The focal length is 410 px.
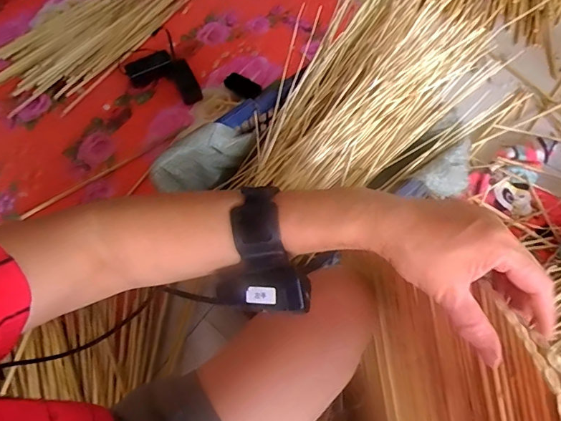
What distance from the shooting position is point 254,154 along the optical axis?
33.01 inches

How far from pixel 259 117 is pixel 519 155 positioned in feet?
2.12

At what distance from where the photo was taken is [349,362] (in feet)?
1.57

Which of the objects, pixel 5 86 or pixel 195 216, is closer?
pixel 195 216

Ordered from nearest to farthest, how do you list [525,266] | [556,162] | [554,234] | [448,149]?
[525,266] < [448,149] < [554,234] < [556,162]

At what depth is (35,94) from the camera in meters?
1.12

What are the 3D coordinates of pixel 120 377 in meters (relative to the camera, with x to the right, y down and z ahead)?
(-0.330, 0.343, 0.855)

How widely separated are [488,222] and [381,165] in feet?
1.65

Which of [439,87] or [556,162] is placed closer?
[439,87]

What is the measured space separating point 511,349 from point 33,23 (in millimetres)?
1451

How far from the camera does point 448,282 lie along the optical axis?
0.936 ft

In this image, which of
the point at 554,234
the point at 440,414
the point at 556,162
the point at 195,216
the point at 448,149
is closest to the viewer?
the point at 195,216

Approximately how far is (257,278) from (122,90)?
3.330 ft

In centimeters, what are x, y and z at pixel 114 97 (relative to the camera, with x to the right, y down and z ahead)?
(-47.5, -32.5, 114.5)

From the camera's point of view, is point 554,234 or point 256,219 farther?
point 554,234

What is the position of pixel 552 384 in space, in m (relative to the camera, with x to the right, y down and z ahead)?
(0.166, 0.106, 0.259)

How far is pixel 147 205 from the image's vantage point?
31.6 cm

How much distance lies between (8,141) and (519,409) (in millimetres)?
1228

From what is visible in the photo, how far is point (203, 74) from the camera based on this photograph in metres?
1.16

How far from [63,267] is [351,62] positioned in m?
0.65

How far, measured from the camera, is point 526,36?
1204 mm

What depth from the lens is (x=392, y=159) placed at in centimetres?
78.2

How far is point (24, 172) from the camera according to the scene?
1097 millimetres
